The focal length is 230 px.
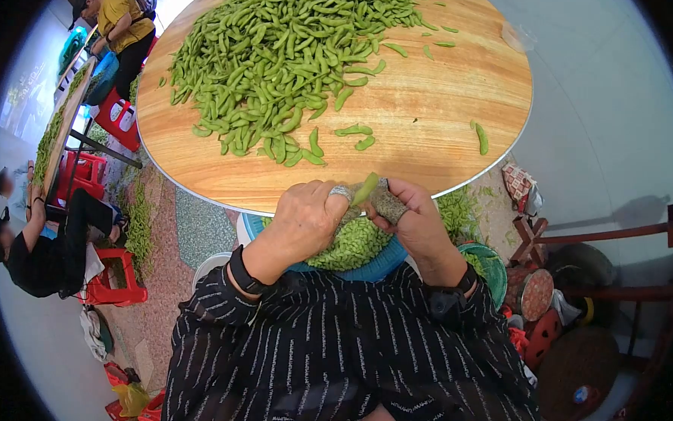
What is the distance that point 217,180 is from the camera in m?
0.35

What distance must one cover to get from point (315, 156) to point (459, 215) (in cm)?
93.5

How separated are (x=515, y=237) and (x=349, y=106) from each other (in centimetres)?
120.5

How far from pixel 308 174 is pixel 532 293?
1037 mm

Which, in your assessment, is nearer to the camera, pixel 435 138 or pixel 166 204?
pixel 435 138

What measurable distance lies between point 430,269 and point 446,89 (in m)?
0.32

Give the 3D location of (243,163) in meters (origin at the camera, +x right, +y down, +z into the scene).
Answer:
(-0.149, -0.075, 0.344)

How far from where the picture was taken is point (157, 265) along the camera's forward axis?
108.7cm

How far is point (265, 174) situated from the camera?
0.34 meters

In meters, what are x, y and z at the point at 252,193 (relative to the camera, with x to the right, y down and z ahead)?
(-0.130, -0.026, 0.340)

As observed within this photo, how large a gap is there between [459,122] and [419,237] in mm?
252

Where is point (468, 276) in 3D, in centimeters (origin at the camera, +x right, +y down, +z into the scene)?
(16.4, 8.4, 24.7)

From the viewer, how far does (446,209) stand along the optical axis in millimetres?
1016

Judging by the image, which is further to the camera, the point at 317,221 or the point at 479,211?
the point at 479,211

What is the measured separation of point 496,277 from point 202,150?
0.96 meters

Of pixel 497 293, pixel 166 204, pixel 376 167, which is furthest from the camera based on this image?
pixel 166 204

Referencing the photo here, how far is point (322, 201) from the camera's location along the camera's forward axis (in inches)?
9.30

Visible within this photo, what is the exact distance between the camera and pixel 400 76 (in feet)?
1.18

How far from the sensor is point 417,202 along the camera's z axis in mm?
232

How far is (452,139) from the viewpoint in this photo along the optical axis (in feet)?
1.11

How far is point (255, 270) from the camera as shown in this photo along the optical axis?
9.87 inches

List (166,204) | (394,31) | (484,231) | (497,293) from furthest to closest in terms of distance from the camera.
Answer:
(166,204) → (484,231) → (497,293) → (394,31)
